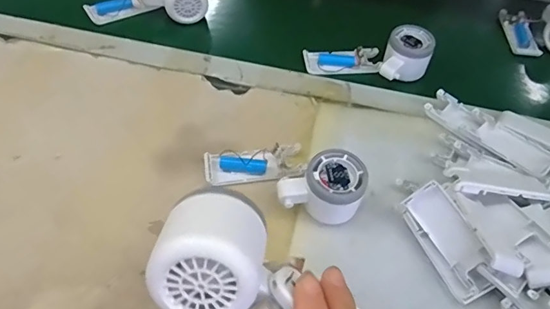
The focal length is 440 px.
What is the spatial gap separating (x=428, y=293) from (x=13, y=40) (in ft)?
1.93

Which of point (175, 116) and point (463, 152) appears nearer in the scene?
point (463, 152)

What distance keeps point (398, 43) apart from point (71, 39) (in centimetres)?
42.7

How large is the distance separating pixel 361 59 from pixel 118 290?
0.41m

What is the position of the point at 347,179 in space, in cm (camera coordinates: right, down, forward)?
(7.0, 2.3, 42.3)

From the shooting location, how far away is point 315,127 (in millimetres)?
527

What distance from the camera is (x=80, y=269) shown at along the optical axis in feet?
1.36

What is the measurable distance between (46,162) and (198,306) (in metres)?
0.34

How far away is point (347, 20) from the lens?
663 mm

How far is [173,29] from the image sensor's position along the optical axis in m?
0.65

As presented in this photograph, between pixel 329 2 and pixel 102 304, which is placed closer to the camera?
pixel 102 304

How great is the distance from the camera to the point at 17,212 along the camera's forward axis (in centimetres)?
45.8

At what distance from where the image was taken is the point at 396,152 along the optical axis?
501mm

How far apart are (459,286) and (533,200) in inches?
4.61

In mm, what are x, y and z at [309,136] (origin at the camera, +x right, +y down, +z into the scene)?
(41, -21, 522)

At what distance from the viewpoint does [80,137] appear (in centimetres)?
52.1

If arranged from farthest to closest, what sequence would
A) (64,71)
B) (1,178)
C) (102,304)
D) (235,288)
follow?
(64,71)
(1,178)
(102,304)
(235,288)

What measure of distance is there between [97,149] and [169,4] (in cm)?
23.6

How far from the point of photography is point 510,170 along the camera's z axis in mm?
462

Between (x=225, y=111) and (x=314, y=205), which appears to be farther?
(x=225, y=111)

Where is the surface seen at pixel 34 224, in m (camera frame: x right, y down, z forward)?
(-0.230, 0.067, 0.447)

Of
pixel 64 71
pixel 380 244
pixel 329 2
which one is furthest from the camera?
pixel 329 2

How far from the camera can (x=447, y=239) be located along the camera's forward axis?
0.41m
